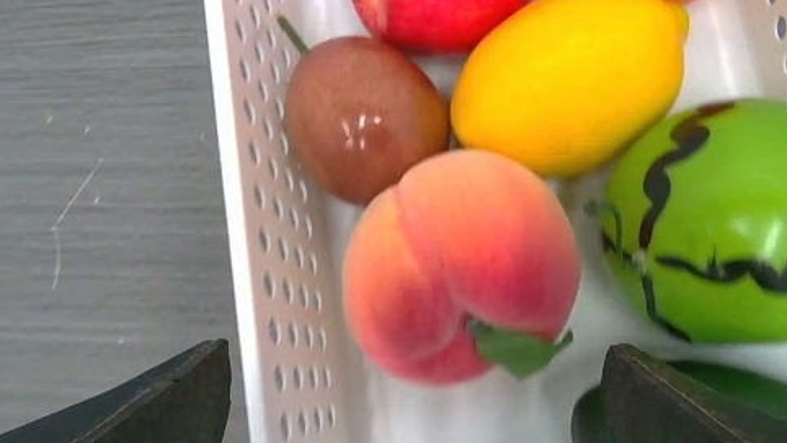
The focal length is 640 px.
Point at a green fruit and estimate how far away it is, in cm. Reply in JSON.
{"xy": [742, 216], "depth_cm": 18.1}
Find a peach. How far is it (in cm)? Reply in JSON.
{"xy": [461, 252], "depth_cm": 19.5}
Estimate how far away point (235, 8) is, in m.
0.212
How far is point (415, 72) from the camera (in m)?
0.234
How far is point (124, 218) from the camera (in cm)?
28.8
